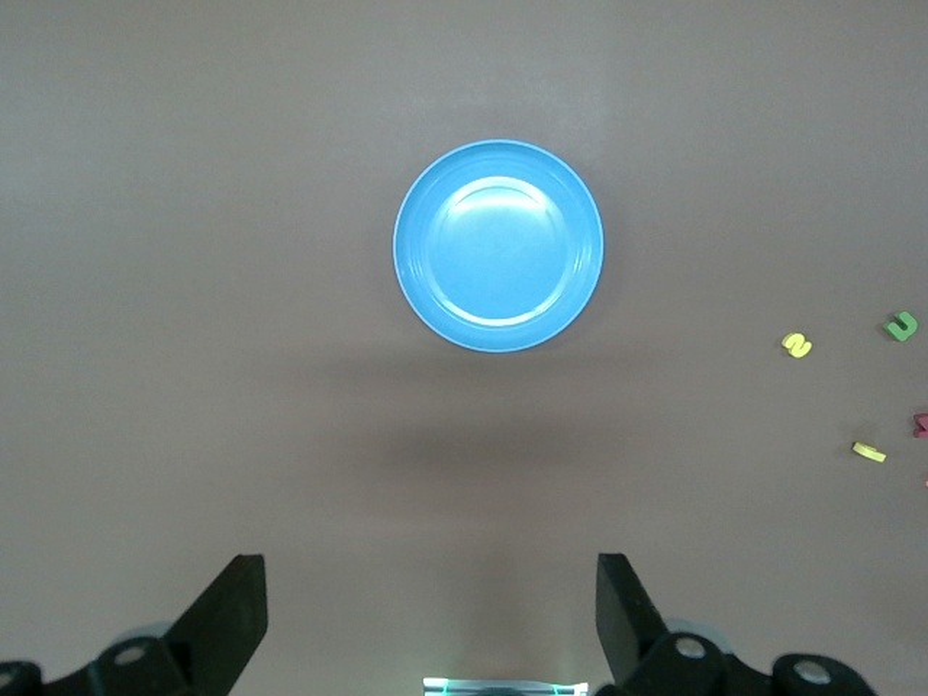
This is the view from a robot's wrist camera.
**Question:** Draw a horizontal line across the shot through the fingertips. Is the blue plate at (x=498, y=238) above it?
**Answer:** Yes

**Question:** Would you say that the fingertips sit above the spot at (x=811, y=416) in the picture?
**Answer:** No

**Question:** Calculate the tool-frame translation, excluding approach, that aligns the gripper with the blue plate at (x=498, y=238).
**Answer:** Right by 3.8 centimetres, up by 14.0 centimetres

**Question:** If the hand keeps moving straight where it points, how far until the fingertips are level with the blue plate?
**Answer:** About 39.3 centimetres

